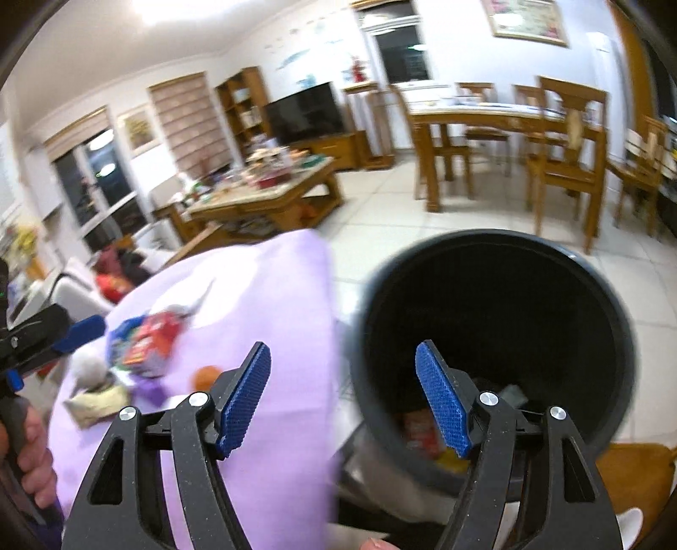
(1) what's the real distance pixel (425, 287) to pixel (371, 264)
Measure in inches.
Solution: 50 inches
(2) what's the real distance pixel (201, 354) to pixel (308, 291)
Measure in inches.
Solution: 6 inches
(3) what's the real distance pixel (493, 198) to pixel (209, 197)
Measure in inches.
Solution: 102 inches
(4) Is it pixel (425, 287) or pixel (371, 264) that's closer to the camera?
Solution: Pixel (425, 287)
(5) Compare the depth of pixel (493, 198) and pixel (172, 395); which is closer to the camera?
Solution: Pixel (172, 395)
